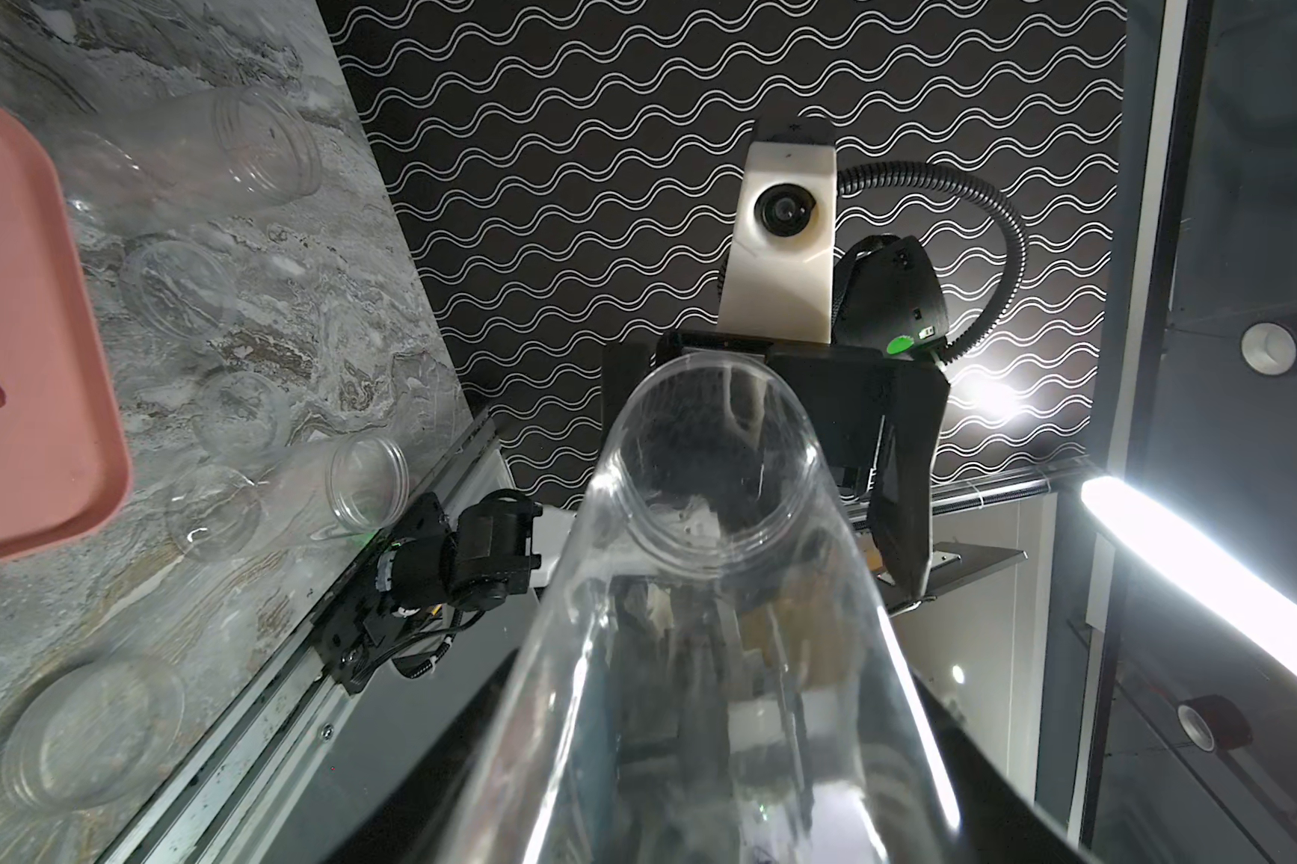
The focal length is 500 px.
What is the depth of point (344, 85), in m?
0.568
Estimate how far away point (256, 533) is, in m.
0.375
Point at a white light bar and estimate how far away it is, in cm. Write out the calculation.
Location: (1257, 634)
Edges: (1252, 643), (1288, 598)
Size in pixels = sqrt((1288 - 1252)**2 + (643 - 598)**2) = 58 px
Real size ~ 5.5 cm
Distance = focal length * real size / size in pixels = 500 * 5.5 / 58 = 47.4 cm
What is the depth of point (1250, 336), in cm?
142.9
